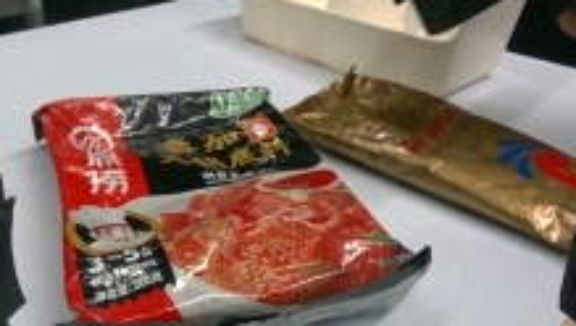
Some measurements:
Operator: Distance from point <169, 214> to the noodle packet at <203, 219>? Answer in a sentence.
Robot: They're about 2.0 cm apart.
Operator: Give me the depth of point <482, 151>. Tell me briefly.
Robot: Roughly 34.8 cm from the viewpoint.
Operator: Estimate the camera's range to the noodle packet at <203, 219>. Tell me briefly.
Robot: 24.1 cm or so.
